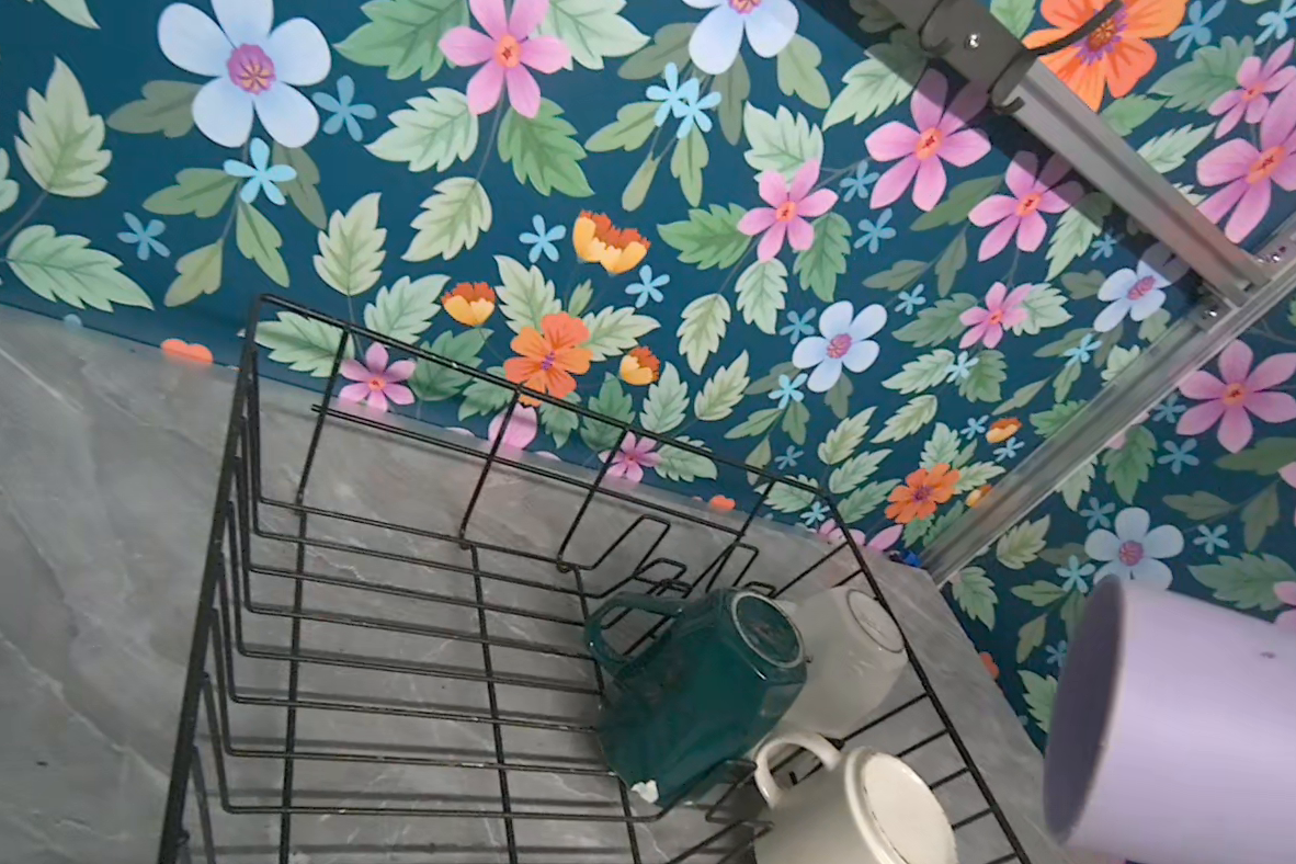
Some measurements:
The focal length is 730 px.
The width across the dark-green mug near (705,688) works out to twelve centimetres.
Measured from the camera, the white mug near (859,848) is thirty-nine centimetres away.
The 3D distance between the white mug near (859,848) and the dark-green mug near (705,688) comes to eleven centimetres.
